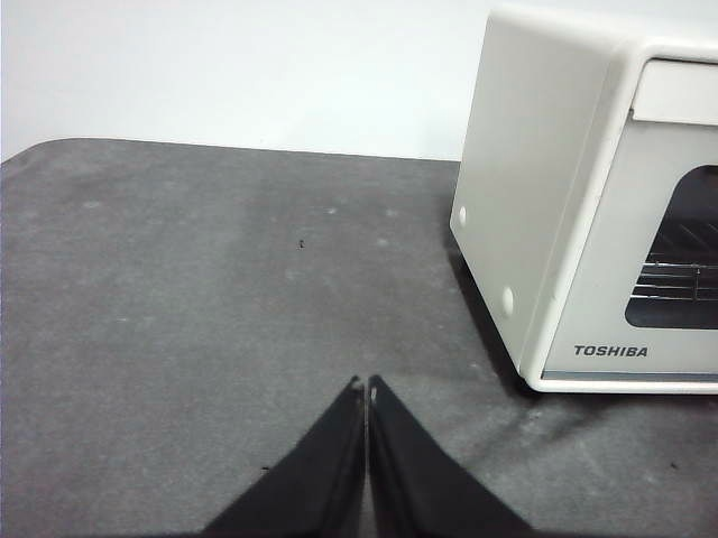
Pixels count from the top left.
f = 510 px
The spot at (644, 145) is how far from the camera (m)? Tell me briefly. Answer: I'd estimate 0.215 m.
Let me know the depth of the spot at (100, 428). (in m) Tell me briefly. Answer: I'd say 0.272 m.
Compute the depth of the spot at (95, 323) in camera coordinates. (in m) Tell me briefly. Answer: Close to 0.348 m.
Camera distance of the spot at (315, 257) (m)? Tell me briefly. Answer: I'd estimate 0.451 m.
